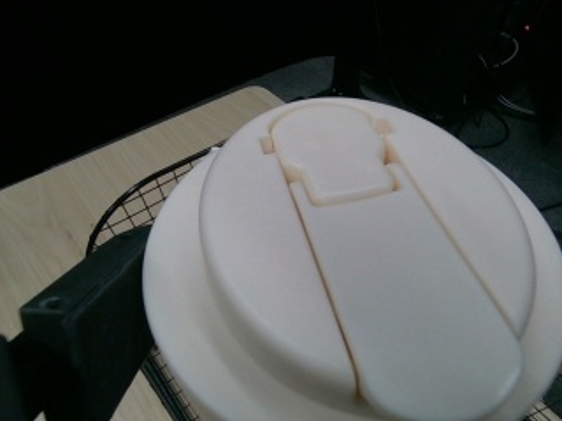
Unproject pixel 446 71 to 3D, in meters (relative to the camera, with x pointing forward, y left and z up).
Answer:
(1.492, -0.669, 0.563)

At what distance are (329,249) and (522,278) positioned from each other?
3.2 centimetres

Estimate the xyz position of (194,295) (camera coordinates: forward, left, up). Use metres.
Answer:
(0.068, 0.015, -0.015)

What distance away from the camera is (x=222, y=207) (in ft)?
0.227

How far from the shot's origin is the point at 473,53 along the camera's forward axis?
1384 millimetres

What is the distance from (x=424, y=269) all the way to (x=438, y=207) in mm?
14

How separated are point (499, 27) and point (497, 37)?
135mm

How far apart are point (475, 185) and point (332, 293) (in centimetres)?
3.8

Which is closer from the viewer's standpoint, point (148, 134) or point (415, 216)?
point (415, 216)

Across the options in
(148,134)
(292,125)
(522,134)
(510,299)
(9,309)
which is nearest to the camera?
(510,299)

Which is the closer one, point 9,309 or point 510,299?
point 510,299

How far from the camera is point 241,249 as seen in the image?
0.209ft

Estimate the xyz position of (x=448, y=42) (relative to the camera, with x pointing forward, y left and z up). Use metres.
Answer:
(1.432, -0.649, 0.650)

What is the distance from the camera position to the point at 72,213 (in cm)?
44.2

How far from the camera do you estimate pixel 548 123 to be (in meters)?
1.395

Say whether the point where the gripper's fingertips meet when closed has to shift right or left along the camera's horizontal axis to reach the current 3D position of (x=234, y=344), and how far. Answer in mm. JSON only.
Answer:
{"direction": "left", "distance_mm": 23}

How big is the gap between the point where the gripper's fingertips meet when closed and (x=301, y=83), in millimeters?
1707

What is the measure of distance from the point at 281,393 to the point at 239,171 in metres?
0.040

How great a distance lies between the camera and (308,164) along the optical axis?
7.5 centimetres

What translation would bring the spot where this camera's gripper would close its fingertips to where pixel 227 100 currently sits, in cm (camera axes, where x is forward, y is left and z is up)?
(47.3, 9.6, 17.3)

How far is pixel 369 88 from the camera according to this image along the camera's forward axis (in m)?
1.673

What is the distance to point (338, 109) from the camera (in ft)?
0.283

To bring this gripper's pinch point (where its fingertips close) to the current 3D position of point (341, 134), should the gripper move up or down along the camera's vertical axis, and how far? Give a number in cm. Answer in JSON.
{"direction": "up", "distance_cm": 2.3}

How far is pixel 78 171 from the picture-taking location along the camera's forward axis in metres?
0.487

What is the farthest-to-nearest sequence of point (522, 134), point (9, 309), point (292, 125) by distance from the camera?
point (522, 134) → point (9, 309) → point (292, 125)

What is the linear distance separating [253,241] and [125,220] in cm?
40.4

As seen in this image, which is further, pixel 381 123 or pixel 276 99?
pixel 276 99
